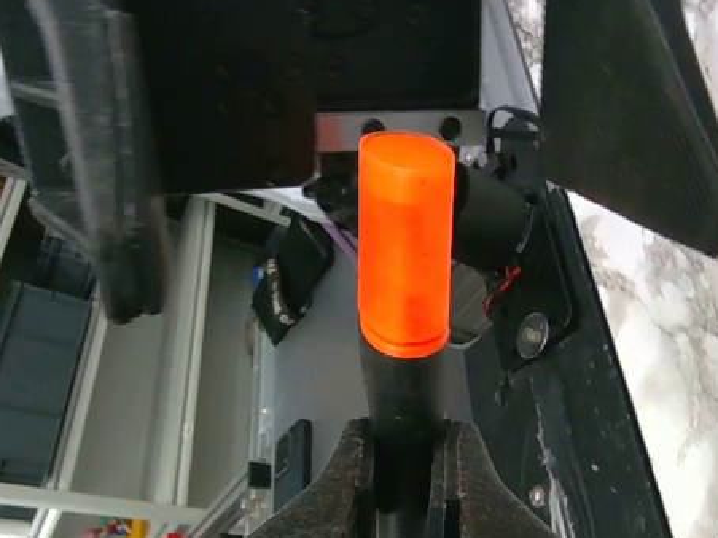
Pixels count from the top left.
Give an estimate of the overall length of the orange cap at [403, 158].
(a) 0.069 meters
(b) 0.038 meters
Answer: b
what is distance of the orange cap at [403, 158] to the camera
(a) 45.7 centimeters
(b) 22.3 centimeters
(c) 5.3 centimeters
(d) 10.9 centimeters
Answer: d
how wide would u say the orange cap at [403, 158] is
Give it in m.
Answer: 0.016 meters.
